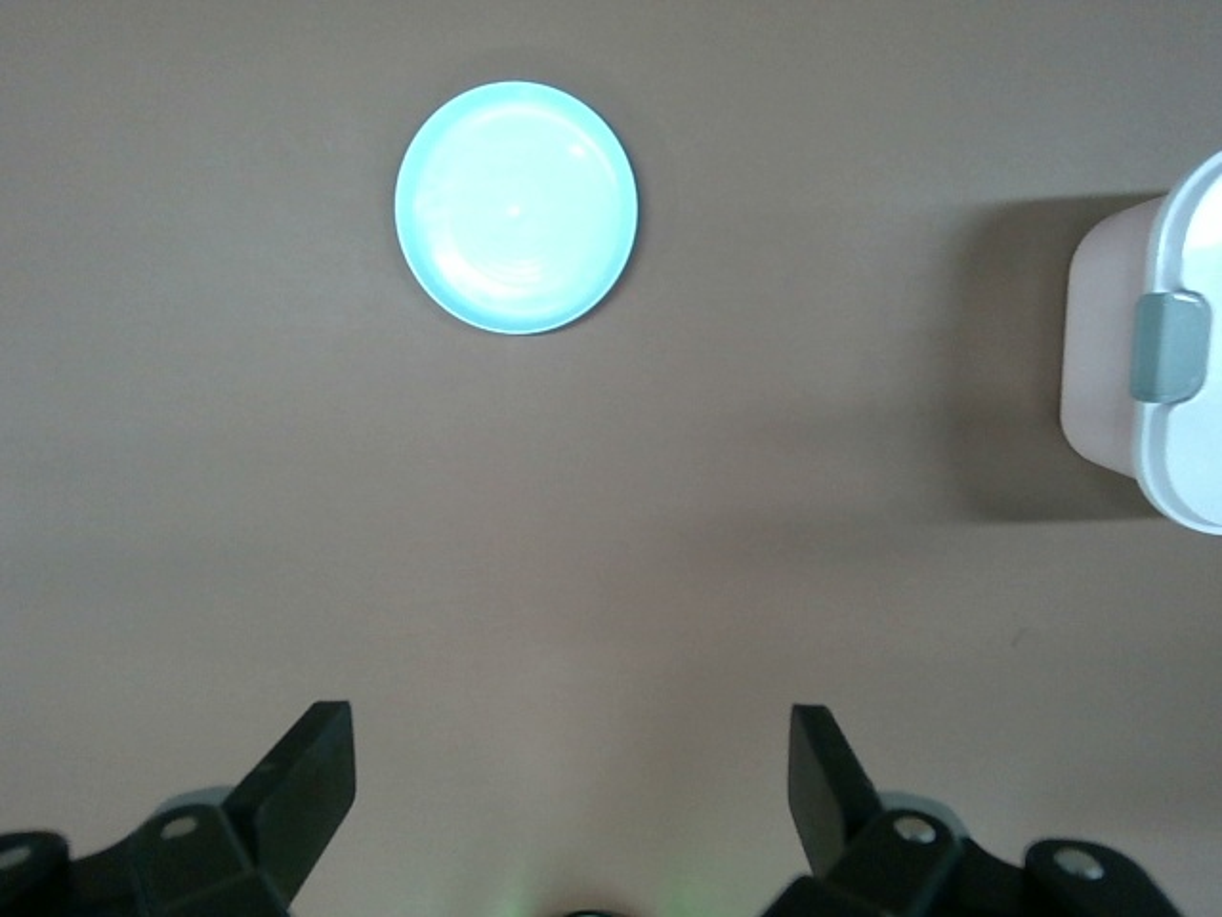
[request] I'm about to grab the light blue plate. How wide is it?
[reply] 19 centimetres
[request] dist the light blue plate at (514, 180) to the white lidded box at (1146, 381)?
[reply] 45 centimetres
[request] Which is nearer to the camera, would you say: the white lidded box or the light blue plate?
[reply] The white lidded box
